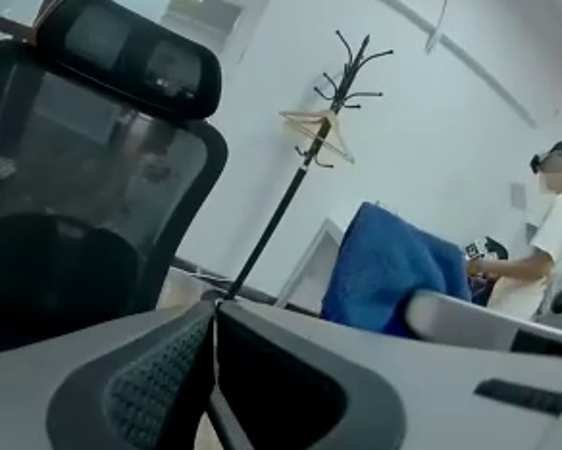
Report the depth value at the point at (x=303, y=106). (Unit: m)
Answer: 1.61 metres
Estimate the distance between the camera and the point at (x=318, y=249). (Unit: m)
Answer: 1.91 metres
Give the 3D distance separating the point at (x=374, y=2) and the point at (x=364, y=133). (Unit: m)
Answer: 0.82 metres
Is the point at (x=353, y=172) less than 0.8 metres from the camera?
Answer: no
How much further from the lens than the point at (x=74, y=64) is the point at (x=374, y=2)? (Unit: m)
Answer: 1.10 metres
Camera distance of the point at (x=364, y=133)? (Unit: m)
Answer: 1.74 metres
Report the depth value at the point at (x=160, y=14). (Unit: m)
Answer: 2.68 metres
